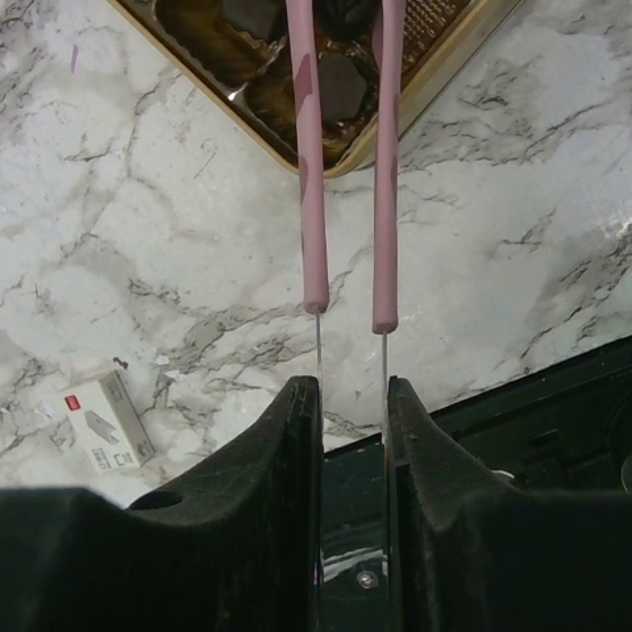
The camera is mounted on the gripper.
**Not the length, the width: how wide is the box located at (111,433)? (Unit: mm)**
36

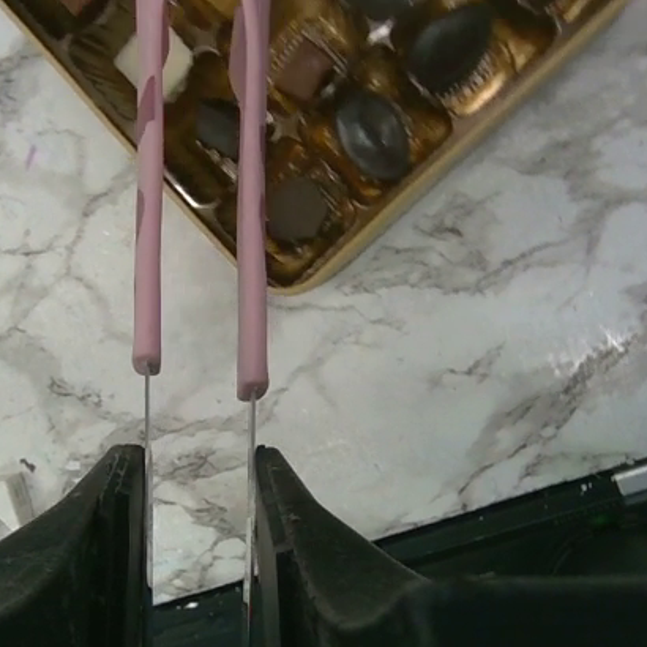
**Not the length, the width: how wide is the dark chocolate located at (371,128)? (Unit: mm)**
23

